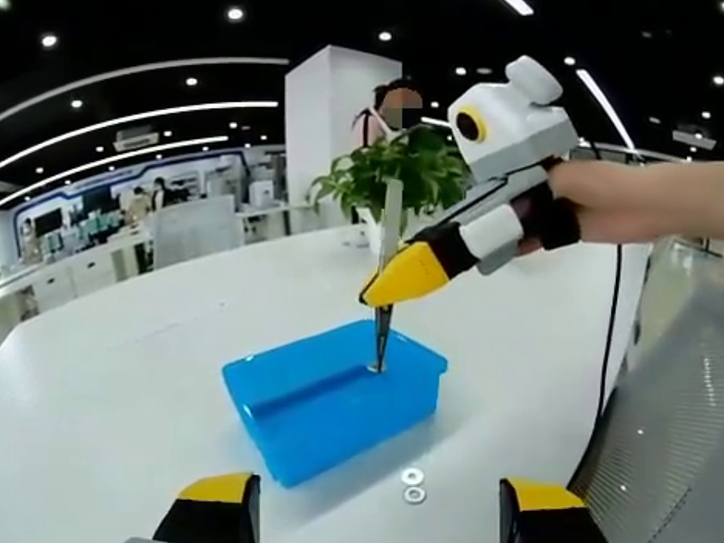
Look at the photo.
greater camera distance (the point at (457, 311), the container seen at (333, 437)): The point at (457, 311)
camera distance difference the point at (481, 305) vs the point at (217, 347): 9 cm
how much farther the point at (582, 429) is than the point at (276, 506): 4 cm
